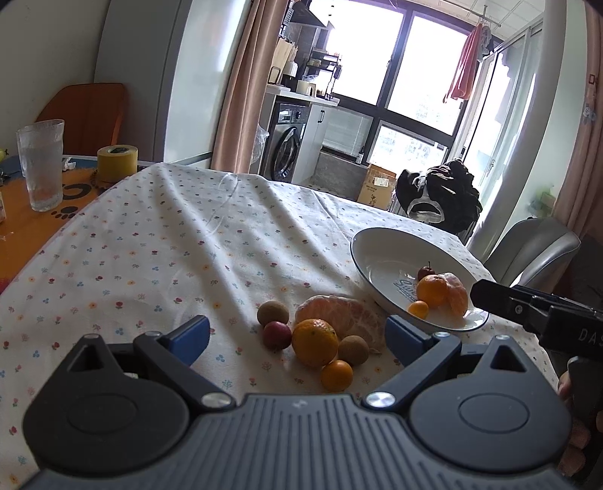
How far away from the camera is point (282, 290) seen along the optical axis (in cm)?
29.2

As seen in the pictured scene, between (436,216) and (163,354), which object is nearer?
(163,354)

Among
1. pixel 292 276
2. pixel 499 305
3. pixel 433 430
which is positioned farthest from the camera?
pixel 292 276

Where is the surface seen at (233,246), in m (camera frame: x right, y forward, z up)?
(-0.080, 0.338, 0.006)

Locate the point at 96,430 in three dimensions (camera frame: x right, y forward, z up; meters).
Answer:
(-0.044, 0.040, -0.039)

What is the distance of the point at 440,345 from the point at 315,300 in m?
0.187

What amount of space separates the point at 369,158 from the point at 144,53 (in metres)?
2.423

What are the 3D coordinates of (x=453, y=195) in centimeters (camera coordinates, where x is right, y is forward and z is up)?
(70.5, 111.4, 25.4)

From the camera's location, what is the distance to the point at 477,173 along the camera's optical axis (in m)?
1.577

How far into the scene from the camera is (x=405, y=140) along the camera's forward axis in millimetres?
2579

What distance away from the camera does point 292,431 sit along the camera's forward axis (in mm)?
50

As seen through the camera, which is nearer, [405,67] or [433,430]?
[433,430]

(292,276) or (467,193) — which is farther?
(467,193)

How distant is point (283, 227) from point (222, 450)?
14.59 inches

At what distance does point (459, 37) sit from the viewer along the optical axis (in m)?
1.769

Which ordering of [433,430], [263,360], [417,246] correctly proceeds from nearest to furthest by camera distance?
[433,430] < [263,360] < [417,246]

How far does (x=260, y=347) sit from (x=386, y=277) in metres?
0.204

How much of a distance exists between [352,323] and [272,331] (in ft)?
0.268

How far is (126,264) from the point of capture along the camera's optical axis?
0.255 meters

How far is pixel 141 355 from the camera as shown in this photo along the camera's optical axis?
0.252 feet

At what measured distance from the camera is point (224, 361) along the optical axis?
203 millimetres

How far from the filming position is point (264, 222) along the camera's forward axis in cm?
41.1

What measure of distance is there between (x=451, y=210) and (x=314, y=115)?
1536 millimetres
